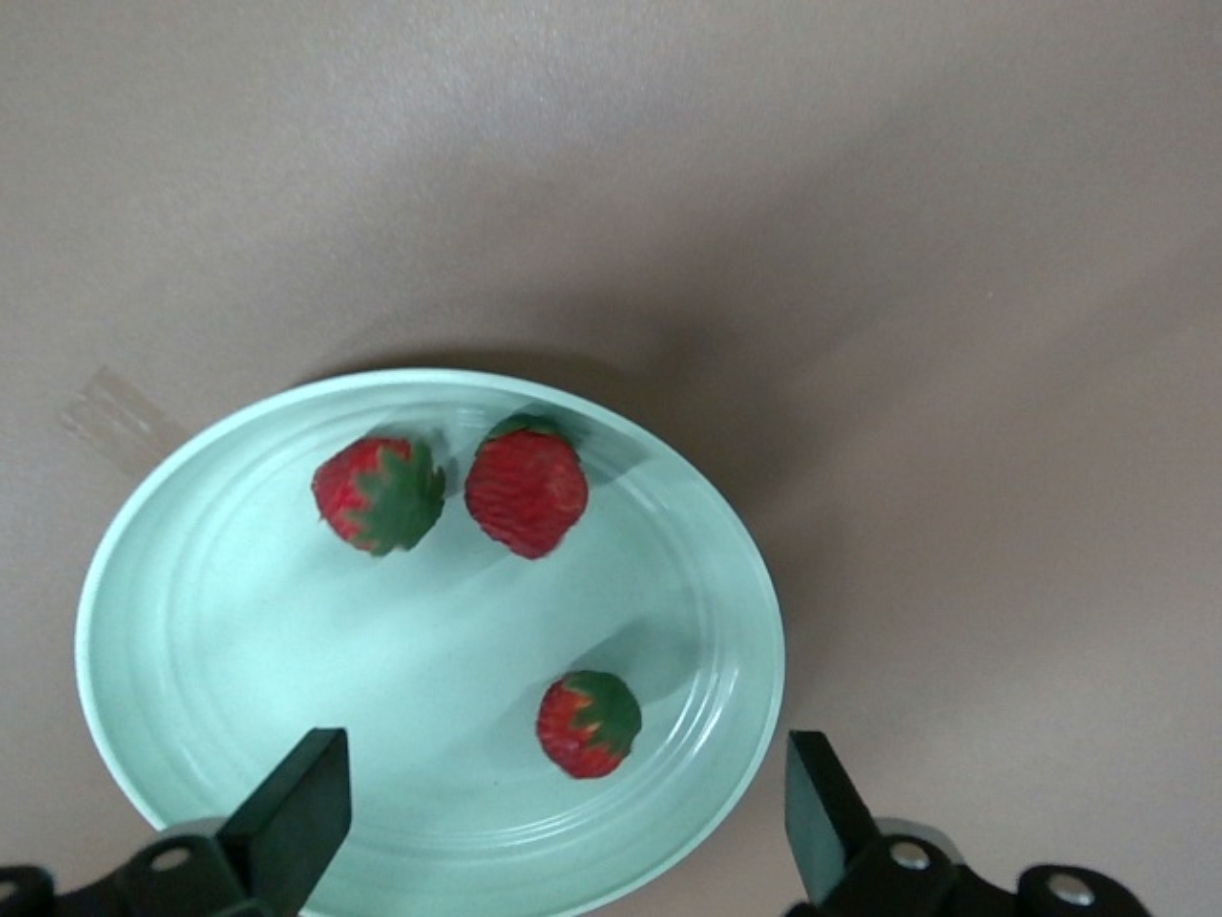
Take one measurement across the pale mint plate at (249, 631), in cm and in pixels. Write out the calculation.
Physical size ≈ 19.3 cm
Opposite edges: (75, 643), (783, 643)
Size in the image = 783 - 75 = 708 px
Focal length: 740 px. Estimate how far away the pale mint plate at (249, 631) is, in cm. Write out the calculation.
Depth = focal length · physical size / size in the image = 740 · 19.3 / 708 = 20.2 cm
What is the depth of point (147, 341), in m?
0.195
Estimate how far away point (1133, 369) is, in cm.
22.2
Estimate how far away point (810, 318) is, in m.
0.208
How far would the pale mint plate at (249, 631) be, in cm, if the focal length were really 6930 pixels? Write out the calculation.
Depth = focal length · physical size / size in the image = 6930 · 19.3 / 708 = 188.9 cm
